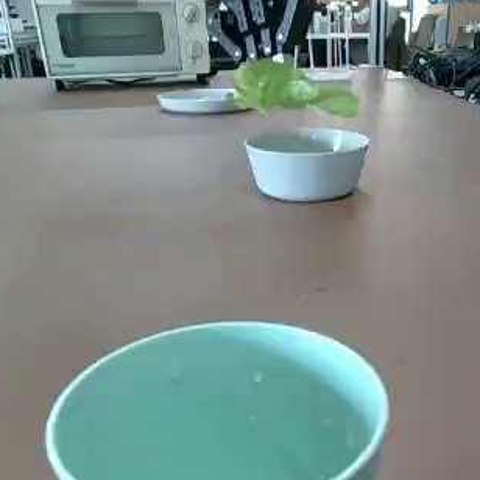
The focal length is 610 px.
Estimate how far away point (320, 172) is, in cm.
53.5
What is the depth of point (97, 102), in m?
1.155
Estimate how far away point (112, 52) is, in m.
1.329
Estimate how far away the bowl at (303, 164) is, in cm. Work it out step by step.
Real size ≈ 10.1 cm
Edge pixels: (251, 165), (362, 165)
Size in pixels = 362 - 251 = 111 px
Depth = focal length × real size / size in pixels = 610 × 10.1 / 111 = 55.5 cm
